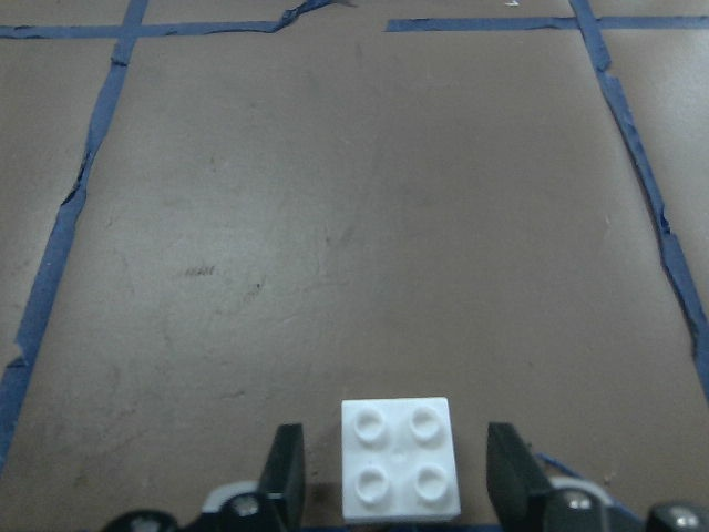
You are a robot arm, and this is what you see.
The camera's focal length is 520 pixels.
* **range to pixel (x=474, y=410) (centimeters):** 17
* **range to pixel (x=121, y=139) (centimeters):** 23
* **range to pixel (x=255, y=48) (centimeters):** 26
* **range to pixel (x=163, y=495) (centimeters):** 16
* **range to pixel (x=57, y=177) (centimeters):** 22
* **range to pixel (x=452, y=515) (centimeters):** 14
